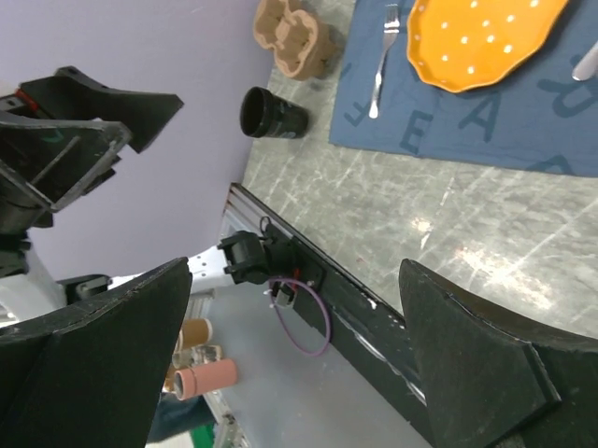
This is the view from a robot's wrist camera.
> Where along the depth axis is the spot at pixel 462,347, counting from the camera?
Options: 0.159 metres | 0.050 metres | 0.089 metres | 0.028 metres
0.089 metres
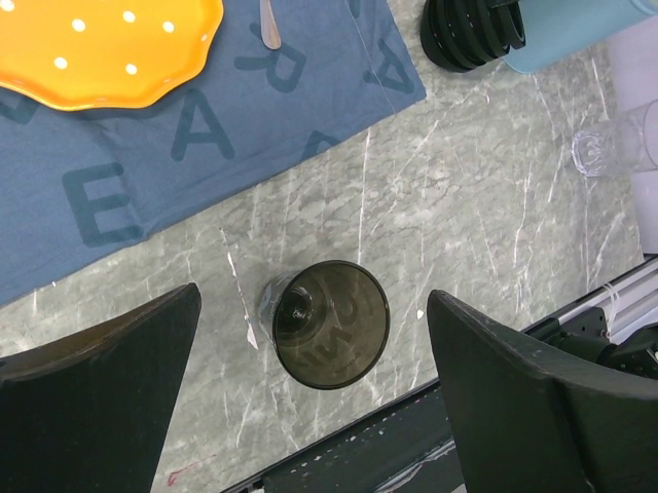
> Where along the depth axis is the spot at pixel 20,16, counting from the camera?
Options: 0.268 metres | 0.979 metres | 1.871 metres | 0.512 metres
0.268 metres
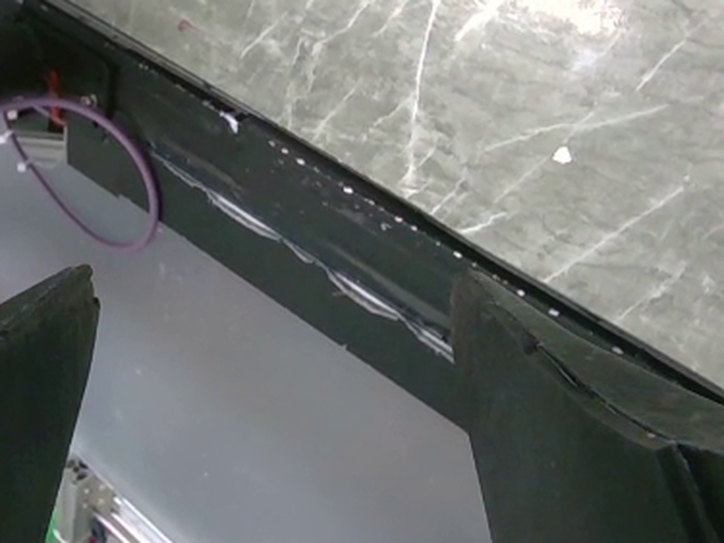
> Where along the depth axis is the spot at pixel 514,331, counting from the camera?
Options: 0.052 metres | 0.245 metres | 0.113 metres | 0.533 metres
0.113 metres
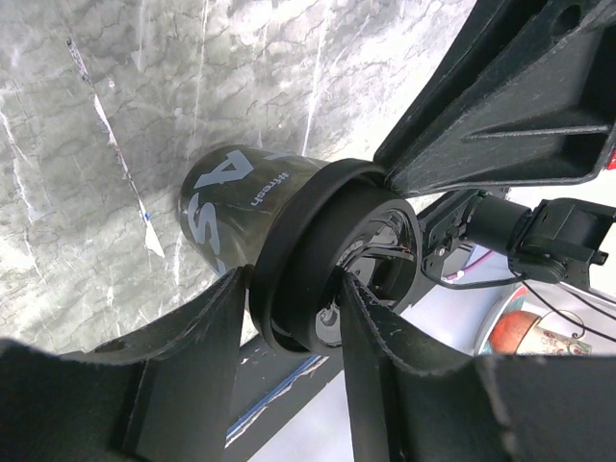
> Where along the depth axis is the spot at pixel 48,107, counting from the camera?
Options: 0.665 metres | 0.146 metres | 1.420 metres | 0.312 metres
0.146 metres
